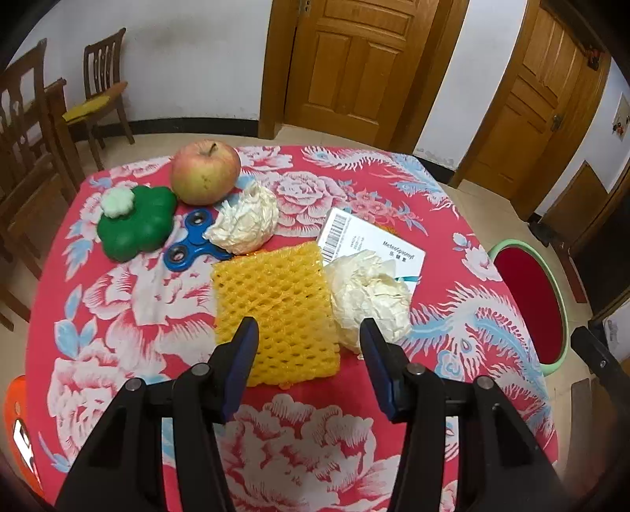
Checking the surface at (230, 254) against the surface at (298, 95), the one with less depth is the surface at (230, 254).
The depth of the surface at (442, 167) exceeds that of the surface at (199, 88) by 0.26 meters.
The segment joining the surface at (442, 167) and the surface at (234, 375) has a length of 1.70 meters.
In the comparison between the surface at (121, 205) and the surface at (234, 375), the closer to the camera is the surface at (234, 375).
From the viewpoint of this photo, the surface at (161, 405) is 0.06 meters away.
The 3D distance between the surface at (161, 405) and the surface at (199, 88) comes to 1.66 meters.
